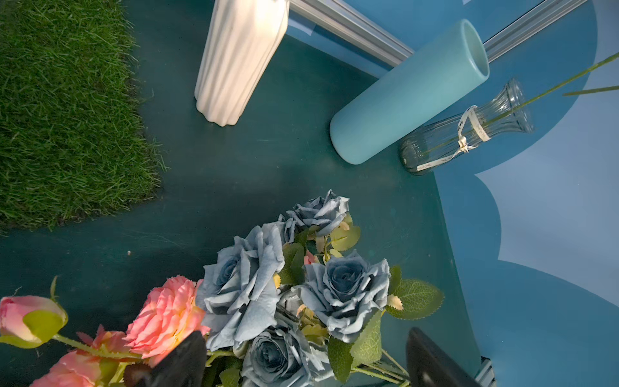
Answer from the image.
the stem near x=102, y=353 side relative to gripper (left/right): left
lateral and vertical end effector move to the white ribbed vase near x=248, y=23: 42 millimetres left; 130 millimetres up
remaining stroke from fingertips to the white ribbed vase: 136 millimetres
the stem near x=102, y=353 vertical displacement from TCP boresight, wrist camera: 73 millimetres down
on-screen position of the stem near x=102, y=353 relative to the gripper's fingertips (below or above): below
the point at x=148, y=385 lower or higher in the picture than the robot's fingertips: lower
